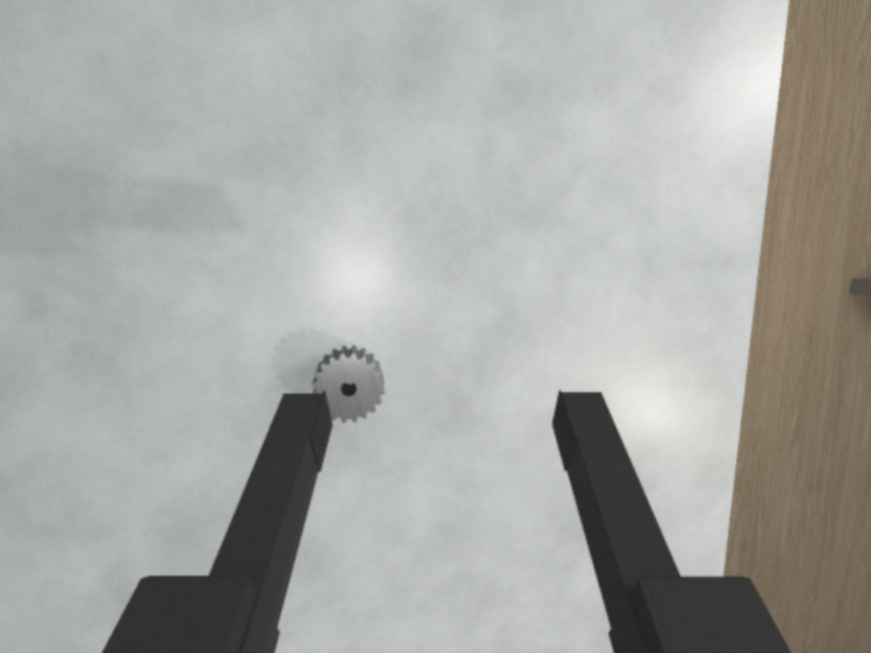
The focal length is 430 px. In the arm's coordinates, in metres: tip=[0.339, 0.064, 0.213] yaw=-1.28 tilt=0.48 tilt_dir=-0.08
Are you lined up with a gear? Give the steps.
Gear: at (355, 372)
Where the gripper would land: (405, 337)
Gap right in the image: about -0.030 m
Gap up in the image: about -0.014 m
Image right, in the arm's axes = (cos(yaw), sin(yaw)) = (cos(-1.28), sin(-1.28)) = (0.287, -0.958)
Image up, in the arm's axes = (-sin(yaw), cos(yaw)) = (0.958, 0.287)
Move = gap right * image right + gap up * image up = -0.030 * (0.287, -0.958) + (-0.014) * (0.958, 0.287) = (-0.022, 0.025) m
New position = tip + move = (0.339, 0.064) + (-0.022, 0.025) = (0.317, 0.089) m
Length of the move = sqrt((-0.022)^2 + 0.025^2) = 0.033 m
Lined up (within 0.02 m)? 0.033 >= 0.02, so no
